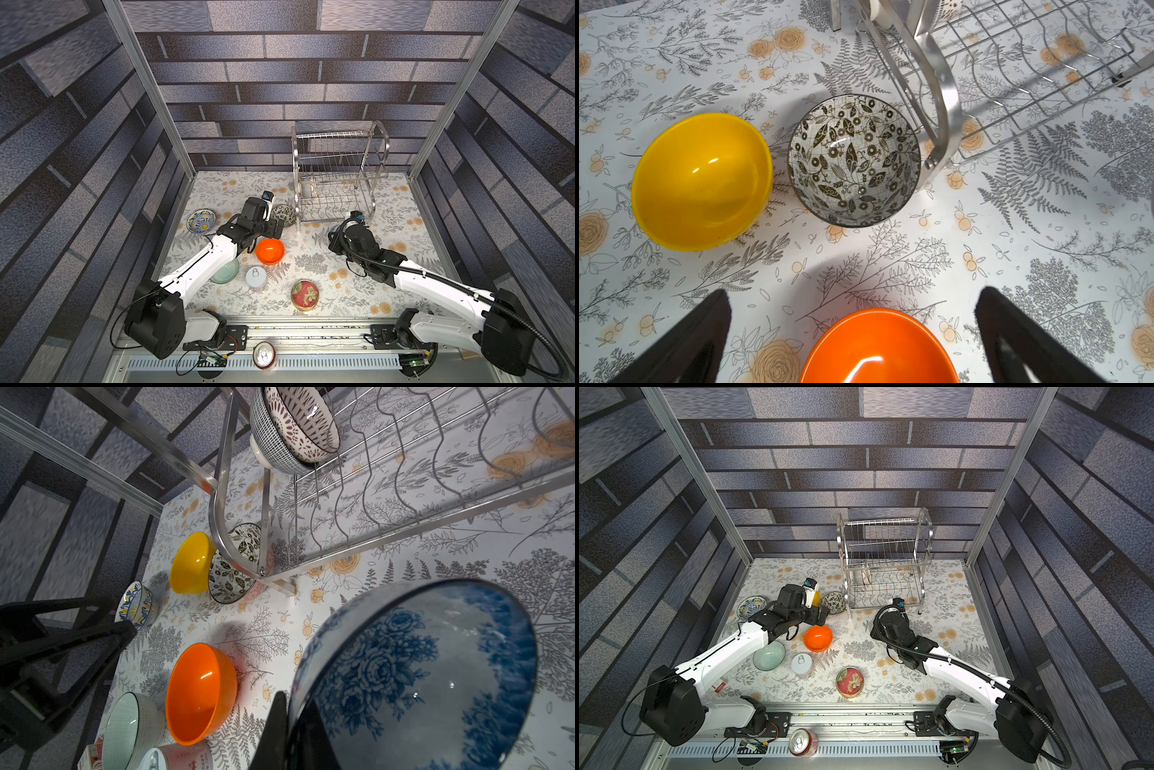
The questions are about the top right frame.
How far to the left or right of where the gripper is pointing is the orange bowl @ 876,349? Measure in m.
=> Right: 0.021m
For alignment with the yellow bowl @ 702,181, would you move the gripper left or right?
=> Left
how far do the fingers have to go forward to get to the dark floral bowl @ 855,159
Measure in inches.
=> 7.1in
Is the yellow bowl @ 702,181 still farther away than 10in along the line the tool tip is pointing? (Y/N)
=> N
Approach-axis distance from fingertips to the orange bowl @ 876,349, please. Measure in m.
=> 0.059m
